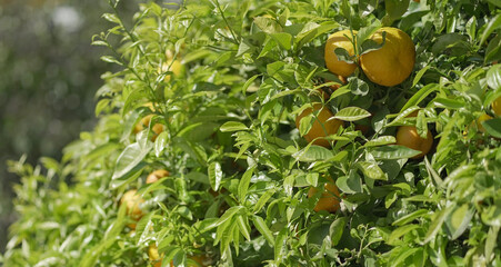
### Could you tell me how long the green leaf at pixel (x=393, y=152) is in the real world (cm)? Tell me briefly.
Somewhere around 6.5 cm.

